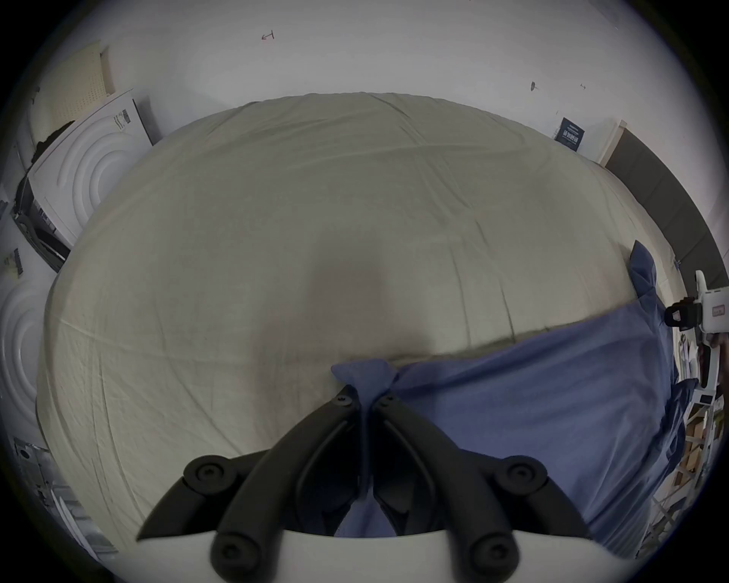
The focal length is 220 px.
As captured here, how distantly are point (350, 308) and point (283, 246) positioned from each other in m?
0.07

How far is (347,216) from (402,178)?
3.00 inches

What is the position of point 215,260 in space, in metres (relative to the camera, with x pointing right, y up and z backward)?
(-0.117, 0.025, -0.143)

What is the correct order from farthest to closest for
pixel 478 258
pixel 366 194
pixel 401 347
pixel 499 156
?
pixel 499 156, pixel 366 194, pixel 478 258, pixel 401 347

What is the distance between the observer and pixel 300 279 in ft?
0.44

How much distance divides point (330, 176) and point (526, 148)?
1.390ft

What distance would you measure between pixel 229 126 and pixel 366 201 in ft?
1.50

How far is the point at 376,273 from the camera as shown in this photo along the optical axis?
0.454 feet

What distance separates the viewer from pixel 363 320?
0.12 metres

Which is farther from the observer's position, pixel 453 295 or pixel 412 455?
pixel 453 295

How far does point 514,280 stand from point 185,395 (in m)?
0.25

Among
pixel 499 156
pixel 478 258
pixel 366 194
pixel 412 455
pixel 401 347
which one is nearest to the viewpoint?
pixel 412 455

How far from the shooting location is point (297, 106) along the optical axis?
0.37 m

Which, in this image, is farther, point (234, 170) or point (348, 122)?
point (348, 122)

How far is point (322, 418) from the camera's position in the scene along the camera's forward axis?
7.6 cm

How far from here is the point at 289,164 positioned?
20.5cm

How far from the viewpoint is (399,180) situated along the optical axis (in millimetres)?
188

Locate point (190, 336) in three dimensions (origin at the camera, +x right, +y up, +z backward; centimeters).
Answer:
(-11.9, -3.0, -11.5)

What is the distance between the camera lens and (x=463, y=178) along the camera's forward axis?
198 millimetres

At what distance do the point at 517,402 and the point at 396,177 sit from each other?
8.98 inches

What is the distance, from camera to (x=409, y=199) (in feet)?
0.57

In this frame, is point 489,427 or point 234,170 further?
point 234,170

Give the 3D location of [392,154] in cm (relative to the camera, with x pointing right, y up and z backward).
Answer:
(3.2, 15.9, -21.6)
